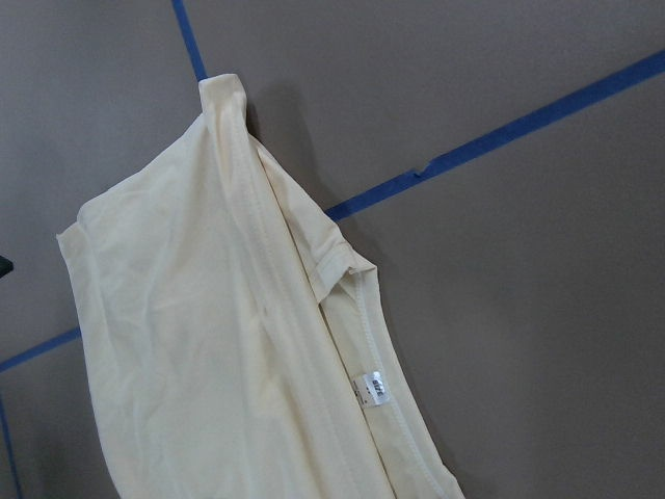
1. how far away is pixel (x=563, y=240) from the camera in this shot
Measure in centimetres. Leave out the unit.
26
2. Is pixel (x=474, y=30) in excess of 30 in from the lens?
No
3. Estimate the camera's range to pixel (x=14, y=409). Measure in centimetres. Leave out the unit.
51
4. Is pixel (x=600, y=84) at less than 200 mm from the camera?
No
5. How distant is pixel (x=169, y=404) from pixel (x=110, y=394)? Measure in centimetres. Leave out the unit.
7
